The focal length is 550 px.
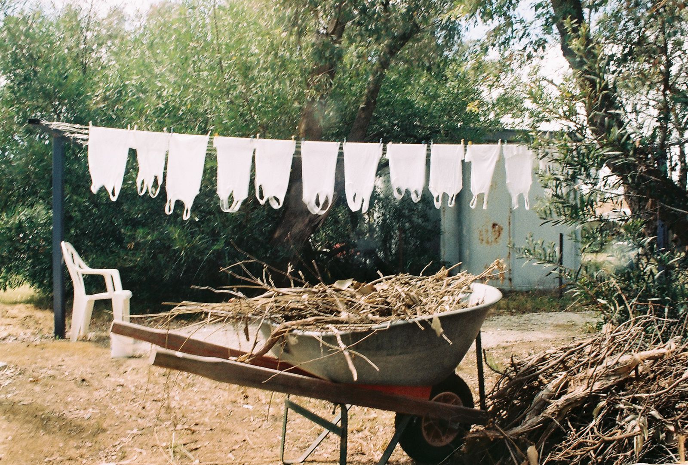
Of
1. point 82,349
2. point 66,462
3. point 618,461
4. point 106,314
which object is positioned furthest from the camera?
point 106,314

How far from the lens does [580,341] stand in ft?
11.5

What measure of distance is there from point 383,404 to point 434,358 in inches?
14.4

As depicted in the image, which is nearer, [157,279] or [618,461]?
[618,461]

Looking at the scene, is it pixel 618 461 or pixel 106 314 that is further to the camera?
pixel 106 314

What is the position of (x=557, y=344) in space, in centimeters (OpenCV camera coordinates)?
(239, 125, 618)

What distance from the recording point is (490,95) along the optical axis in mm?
11547

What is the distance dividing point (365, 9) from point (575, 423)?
7.00 metres

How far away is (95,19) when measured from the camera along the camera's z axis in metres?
11.9

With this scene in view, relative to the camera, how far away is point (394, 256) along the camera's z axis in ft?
34.4

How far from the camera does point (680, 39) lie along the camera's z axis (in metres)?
4.41

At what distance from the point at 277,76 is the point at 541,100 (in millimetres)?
5450

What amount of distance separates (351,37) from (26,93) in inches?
201

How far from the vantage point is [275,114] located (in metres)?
8.48

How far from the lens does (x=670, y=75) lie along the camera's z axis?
157 inches

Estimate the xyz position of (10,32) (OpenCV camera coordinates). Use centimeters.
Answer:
(-520, -312, 863)

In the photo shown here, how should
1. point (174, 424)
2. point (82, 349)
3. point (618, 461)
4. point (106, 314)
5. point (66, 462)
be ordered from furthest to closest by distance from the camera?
1. point (106, 314)
2. point (82, 349)
3. point (174, 424)
4. point (66, 462)
5. point (618, 461)

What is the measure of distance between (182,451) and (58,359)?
256cm

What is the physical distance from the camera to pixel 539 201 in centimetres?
429

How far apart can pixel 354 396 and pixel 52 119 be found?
26.3 ft

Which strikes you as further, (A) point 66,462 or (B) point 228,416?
(B) point 228,416

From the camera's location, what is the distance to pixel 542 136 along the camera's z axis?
14.8ft

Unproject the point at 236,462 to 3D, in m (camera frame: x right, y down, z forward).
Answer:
(-0.69, 1.47, 3.54)
